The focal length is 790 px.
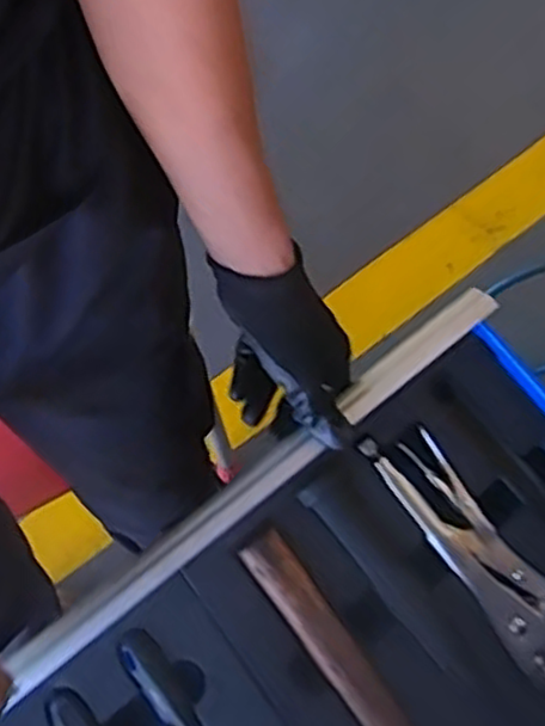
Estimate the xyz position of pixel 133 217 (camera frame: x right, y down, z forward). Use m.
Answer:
(-0.086, -0.090, 0.476)

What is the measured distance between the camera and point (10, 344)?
476 mm

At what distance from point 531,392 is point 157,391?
28.7 centimetres

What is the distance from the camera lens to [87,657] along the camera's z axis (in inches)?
23.22

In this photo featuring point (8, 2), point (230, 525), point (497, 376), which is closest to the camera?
point (8, 2)

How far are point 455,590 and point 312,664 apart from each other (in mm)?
116

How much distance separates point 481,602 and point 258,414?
0.664 ft

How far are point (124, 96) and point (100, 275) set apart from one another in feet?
0.37

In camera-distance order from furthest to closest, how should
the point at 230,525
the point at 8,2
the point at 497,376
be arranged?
the point at 497,376 → the point at 230,525 → the point at 8,2

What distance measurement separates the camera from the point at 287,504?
2.039 feet

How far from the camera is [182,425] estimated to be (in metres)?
0.67

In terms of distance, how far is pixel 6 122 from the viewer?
393 mm

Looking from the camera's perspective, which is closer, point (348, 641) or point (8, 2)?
point (8, 2)

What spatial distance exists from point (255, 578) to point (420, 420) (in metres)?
0.17

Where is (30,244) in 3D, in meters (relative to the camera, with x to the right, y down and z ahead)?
(-0.136, -0.067, 0.429)

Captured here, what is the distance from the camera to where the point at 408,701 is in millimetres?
612

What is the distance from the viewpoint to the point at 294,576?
61.2 centimetres

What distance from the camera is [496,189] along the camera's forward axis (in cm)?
139.5

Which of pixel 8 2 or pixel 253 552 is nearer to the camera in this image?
pixel 8 2

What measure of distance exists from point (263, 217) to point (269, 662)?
31.5cm

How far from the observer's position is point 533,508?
0.65 metres

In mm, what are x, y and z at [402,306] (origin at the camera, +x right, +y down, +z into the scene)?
(214, -105, 1399)
